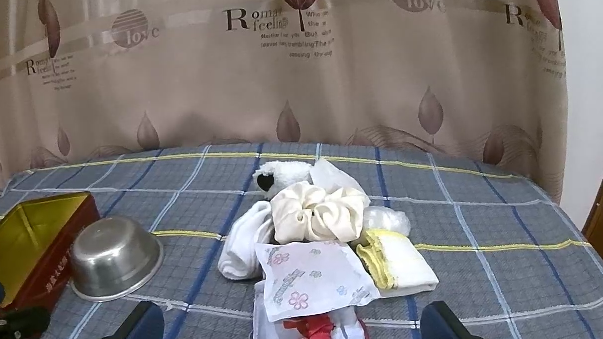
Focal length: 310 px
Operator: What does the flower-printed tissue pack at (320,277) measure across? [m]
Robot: 0.078
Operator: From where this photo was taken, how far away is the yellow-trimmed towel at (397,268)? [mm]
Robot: 264
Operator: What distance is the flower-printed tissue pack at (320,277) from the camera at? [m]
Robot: 0.220
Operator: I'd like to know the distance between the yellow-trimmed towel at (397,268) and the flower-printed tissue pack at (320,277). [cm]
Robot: 8.7
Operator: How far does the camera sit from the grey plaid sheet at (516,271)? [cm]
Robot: 28.1
